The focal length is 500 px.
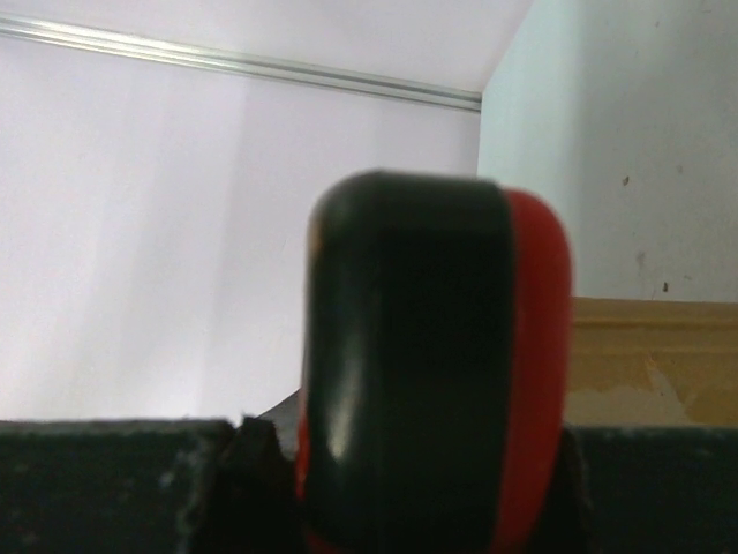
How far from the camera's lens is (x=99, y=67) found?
3.056 feet

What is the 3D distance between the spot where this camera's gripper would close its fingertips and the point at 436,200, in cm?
9.9

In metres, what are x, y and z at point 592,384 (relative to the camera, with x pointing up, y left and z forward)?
(-0.046, -0.094, 0.202)

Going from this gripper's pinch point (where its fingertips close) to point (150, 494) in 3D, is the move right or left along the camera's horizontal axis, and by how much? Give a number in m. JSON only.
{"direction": "left", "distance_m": 0.027}

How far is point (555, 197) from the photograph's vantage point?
0.539 meters

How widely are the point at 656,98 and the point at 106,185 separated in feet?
2.848

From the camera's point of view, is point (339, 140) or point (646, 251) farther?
point (339, 140)

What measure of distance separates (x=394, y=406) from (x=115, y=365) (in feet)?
3.030

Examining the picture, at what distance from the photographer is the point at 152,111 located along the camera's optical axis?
93.1 centimetres

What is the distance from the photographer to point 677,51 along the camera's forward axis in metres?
0.345

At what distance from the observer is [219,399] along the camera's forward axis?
2.830 ft

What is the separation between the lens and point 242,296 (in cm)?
89.4

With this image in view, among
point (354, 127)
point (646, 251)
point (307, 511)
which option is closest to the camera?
point (307, 511)

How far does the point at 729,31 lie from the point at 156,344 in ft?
2.839

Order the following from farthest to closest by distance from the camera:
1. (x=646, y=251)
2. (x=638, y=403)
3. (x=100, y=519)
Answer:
1. (x=646, y=251)
2. (x=638, y=403)
3. (x=100, y=519)

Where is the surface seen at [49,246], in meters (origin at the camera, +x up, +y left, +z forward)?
(0.052, 0.538, 0.881)

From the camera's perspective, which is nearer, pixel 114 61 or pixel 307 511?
pixel 307 511

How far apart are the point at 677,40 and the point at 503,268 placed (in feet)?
1.331

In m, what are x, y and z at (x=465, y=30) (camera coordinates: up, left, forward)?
(0.396, -0.156, 0.784)

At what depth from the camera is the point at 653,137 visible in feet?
1.197

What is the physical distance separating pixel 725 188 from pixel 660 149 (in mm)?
84

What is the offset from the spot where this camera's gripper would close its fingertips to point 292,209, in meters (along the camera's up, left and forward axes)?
(0.142, 0.150, 0.778)

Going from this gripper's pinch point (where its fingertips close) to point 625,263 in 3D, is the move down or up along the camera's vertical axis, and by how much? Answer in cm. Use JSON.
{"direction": "up", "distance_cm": 2.9}

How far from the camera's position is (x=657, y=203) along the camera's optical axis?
34.8 cm

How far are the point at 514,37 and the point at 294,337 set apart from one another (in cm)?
61.7

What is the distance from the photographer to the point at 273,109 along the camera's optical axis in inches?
37.58

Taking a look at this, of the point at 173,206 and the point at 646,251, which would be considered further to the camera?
the point at 173,206
